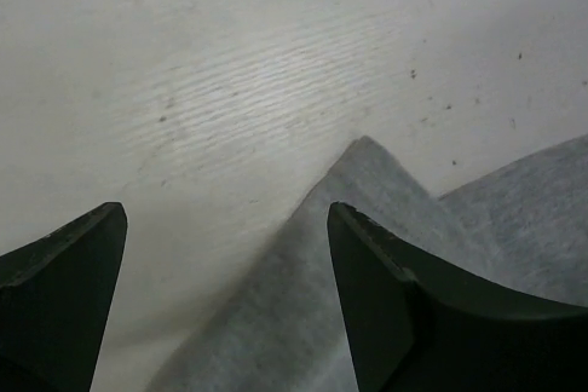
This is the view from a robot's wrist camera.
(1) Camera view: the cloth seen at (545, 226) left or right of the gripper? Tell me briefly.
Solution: Relative to the end effector, the cloth seen at (545, 226) falls on the right.
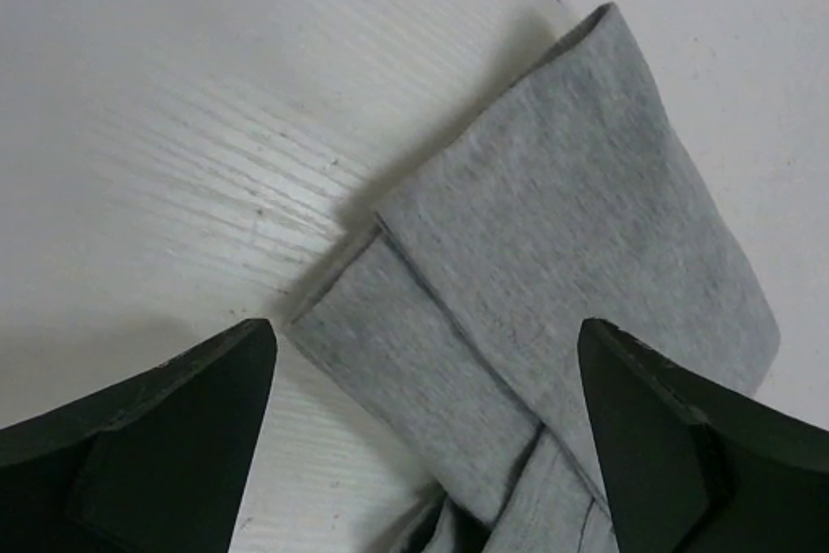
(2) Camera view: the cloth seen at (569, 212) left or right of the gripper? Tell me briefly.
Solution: Relative to the end effector, the cloth seen at (569, 212) falls on the right.
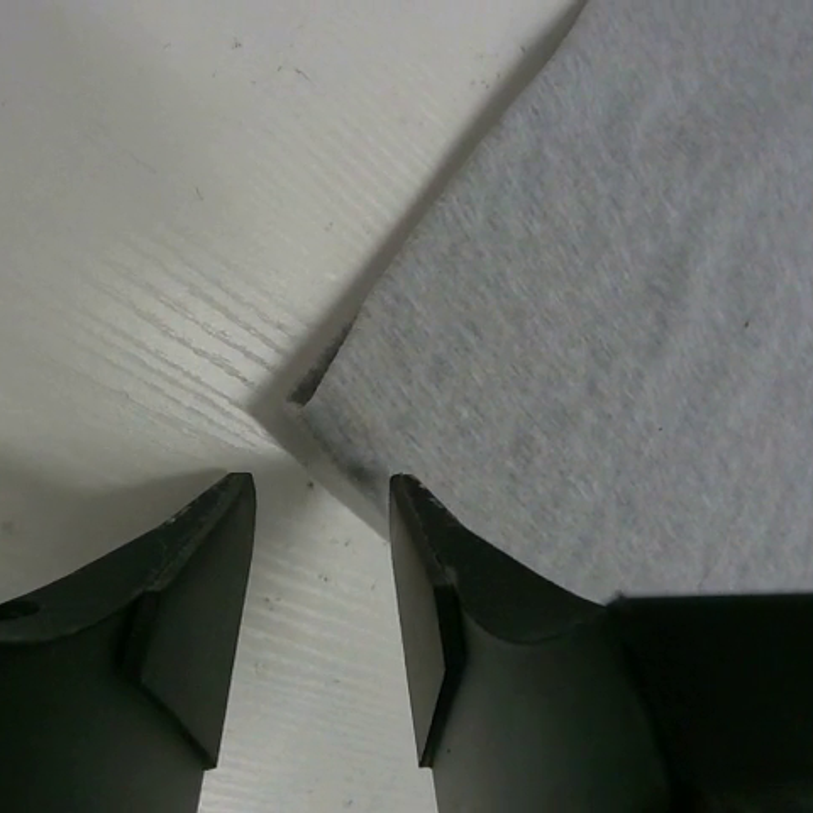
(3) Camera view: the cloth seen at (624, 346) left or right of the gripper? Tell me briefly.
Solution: Relative to the end effector, the cloth seen at (624, 346) falls on the right.
